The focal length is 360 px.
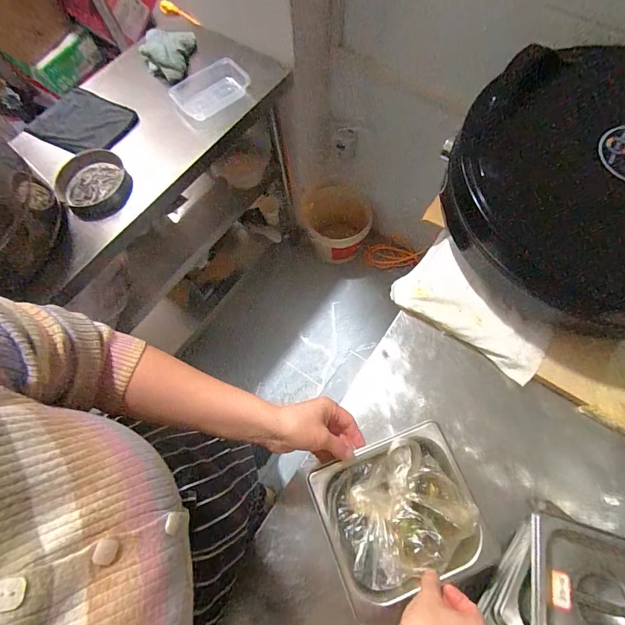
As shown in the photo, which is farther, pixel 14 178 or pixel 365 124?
pixel 365 124

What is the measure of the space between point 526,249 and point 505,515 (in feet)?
1.255

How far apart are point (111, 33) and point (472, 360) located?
1526mm

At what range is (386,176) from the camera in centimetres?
119.5

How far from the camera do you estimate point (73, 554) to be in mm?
205

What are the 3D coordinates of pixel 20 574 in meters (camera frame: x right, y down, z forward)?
(-0.150, 0.134, 0.186)

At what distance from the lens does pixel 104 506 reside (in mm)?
229

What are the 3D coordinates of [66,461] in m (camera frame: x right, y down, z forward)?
(-0.152, 0.092, 0.223)

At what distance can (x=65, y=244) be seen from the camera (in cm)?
69.5

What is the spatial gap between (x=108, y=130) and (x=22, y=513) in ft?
2.680

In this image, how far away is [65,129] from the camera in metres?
0.793

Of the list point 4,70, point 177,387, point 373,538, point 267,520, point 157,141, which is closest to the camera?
point 177,387

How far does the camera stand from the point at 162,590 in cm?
23.1

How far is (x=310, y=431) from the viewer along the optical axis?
0.390m

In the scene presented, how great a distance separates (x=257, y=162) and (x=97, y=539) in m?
0.965

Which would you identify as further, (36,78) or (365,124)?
(36,78)

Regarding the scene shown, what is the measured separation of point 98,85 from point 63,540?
936 millimetres

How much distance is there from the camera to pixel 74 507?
21.8cm

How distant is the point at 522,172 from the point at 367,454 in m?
0.459

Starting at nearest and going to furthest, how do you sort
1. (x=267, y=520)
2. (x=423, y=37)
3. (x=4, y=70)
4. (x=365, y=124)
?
(x=267, y=520) < (x=423, y=37) < (x=365, y=124) < (x=4, y=70)

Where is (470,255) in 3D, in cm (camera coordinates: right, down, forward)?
(25.7, -9.3, 58.8)

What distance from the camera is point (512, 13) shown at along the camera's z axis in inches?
25.70
